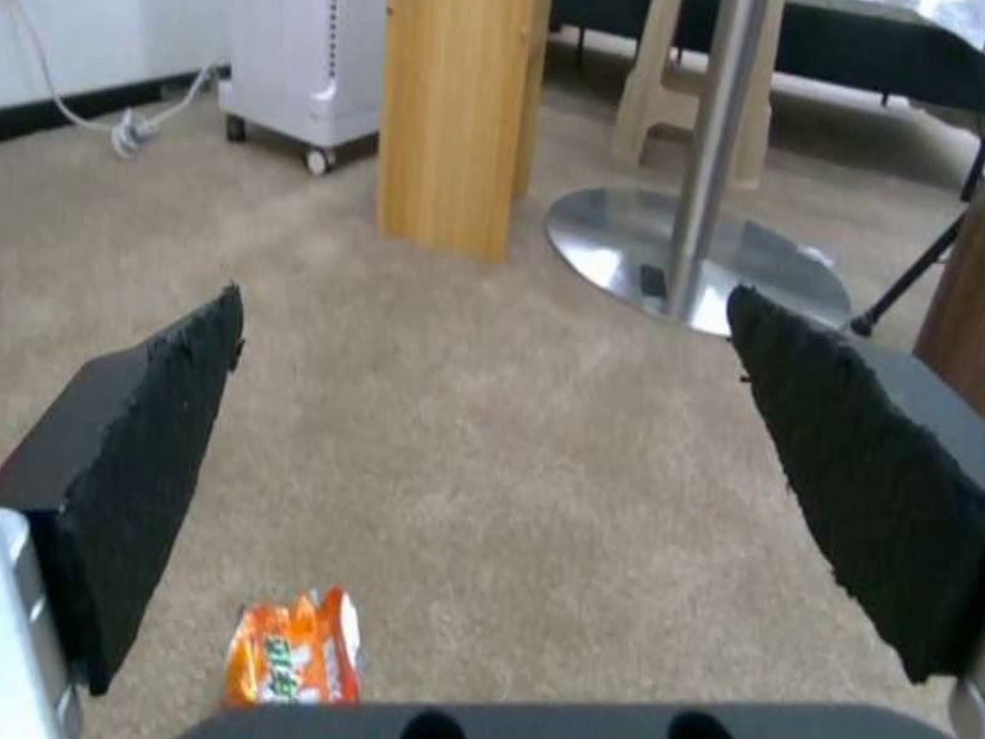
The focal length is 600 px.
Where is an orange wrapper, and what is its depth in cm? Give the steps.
Location: (294, 650)
Opposite edges: (228, 649), (361, 645)
Size in the image = sqrt((361 - 228)^2 + (649 - 645)^2) = 133 px
Actual size ≈ 8.9 cm
Distance = focal length * actual size / size in the image = 600 * 8.9 / 133 = 40.2 cm
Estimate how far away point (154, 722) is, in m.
0.407
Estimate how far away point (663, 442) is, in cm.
70.2
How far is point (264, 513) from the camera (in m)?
0.558
